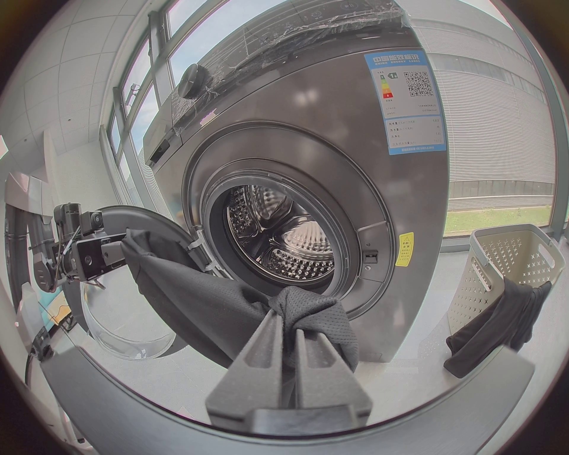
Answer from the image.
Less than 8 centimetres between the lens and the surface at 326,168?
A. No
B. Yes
A.
